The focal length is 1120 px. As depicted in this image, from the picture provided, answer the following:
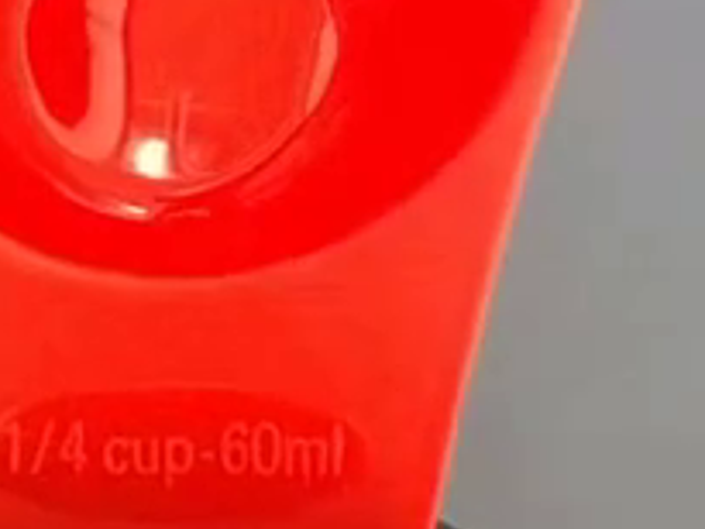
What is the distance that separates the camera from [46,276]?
7.1 centimetres

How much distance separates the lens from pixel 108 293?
0.072m

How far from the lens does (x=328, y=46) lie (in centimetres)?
8.3

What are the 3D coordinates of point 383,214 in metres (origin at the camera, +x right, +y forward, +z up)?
(0.002, 0.075, 0.003)

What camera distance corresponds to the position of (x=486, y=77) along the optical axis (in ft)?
0.256

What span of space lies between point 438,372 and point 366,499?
10mm

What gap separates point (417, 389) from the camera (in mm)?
79

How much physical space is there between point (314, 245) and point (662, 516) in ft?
0.546

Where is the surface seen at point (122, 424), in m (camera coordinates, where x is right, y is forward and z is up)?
(-0.016, 0.075, -0.011)

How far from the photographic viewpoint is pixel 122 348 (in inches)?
2.89

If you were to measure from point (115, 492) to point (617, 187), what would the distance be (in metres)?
0.181

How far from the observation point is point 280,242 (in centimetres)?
7.6

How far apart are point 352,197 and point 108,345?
0.062 feet

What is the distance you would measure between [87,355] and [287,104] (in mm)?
23

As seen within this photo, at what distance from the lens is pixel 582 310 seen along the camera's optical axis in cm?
23.3

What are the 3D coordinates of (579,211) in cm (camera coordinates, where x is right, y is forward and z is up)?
(4.2, 23.9, 1.0)

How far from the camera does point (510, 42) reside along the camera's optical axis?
0.078 meters

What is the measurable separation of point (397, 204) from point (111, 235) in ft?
0.062
